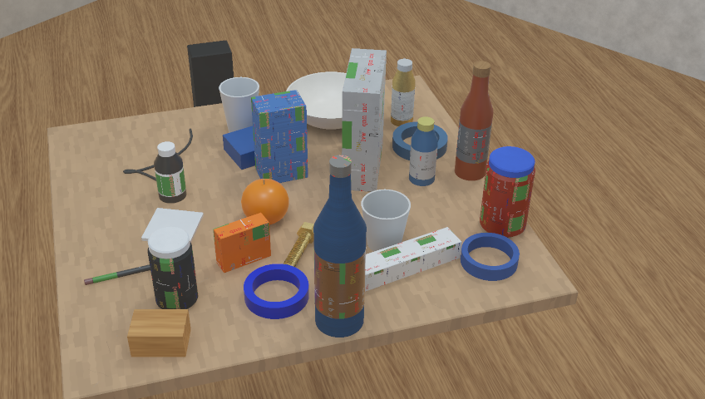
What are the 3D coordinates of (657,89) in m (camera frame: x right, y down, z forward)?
(1.289, -0.466, 3.772)

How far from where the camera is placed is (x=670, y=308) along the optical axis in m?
2.71

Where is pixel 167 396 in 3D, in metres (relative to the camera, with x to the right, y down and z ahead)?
(-0.502, 0.535, 2.418)

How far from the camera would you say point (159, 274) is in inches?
53.09

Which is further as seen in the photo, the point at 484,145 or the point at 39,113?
the point at 39,113

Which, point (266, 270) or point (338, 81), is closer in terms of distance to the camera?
point (266, 270)

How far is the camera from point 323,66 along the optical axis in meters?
3.90

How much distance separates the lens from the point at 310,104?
188.4cm

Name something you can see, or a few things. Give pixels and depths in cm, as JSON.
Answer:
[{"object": "bottle", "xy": [475, 126], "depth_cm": 161.6}]

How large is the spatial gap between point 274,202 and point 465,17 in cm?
298.6

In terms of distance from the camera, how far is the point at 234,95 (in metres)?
1.80

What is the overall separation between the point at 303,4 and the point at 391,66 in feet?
2.42

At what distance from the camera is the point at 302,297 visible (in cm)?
139.6

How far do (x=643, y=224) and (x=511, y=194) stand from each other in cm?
171.7

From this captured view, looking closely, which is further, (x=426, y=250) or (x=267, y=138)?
(x=267, y=138)

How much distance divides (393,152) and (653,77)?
8.063ft

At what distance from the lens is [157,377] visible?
4.241ft

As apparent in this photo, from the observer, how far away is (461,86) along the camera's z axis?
3.77 m
